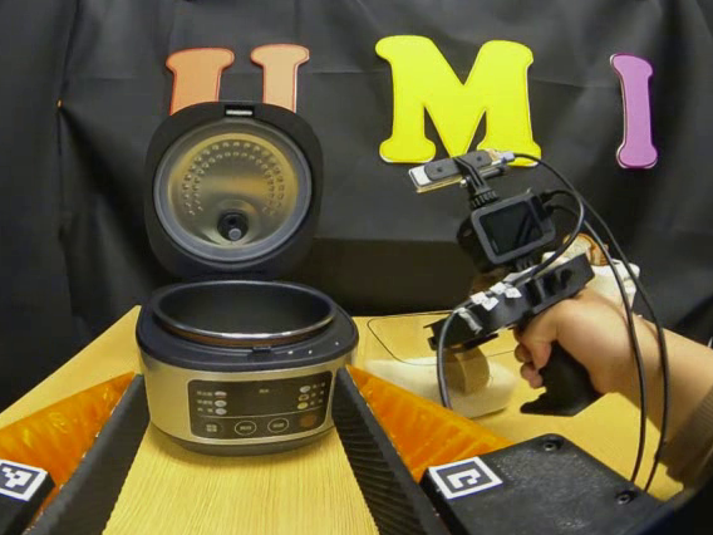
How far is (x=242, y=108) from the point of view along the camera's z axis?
0.383m

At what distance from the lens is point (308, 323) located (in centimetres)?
41.0

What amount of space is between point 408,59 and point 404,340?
59.2cm

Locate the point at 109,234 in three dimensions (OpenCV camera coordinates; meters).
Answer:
(-0.544, -0.071, 0.759)

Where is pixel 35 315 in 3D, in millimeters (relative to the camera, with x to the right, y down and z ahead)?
(-703, 159, 681)

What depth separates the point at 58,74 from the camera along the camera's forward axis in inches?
24.03

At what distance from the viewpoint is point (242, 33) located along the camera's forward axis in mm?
675

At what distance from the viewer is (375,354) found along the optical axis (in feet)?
2.067

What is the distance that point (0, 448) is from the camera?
65 mm

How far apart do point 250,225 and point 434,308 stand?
1.693 ft

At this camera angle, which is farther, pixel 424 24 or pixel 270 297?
pixel 424 24

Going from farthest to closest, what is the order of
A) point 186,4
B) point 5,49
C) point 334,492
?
point 186,4 → point 5,49 → point 334,492

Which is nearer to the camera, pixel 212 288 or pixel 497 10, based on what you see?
pixel 212 288

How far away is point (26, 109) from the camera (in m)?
0.567

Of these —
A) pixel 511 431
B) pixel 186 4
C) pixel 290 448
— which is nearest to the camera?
pixel 290 448

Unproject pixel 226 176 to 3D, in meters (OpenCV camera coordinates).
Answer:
(-0.151, -0.121, 0.436)

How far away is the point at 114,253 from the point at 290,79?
58.1 centimetres

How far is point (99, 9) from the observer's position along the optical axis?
0.605 m

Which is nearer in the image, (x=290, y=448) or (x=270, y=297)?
(x=290, y=448)

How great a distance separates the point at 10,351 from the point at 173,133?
0.738 m

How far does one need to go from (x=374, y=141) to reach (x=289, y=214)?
13.57 inches

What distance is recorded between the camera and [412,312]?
85.7 cm

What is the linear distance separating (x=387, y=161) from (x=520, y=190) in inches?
11.10
